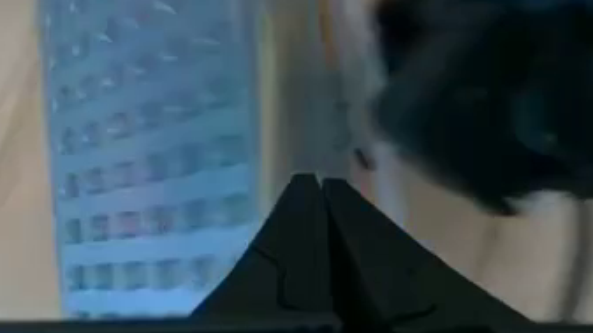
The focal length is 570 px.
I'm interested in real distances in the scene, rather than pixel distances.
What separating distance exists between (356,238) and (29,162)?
0.774 ft

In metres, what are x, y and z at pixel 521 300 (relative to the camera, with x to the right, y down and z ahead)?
(0.117, 0.069, 0.307)

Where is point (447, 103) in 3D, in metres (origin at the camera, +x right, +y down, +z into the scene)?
(0.044, -0.019, 0.166)

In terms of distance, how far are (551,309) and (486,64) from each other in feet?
0.627

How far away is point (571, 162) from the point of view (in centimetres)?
17.3

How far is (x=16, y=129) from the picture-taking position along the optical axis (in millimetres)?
273

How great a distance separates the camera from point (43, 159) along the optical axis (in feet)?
0.897

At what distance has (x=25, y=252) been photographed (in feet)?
0.886

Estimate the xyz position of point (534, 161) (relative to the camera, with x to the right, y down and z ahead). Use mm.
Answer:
(71, -2, 172)

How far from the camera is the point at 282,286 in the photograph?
0.219 feet

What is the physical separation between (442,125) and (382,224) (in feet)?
0.288

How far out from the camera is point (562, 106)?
172 mm

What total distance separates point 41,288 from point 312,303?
24.3 centimetres

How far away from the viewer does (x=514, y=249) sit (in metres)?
0.308

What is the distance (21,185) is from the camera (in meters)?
0.271

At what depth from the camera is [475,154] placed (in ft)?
0.553
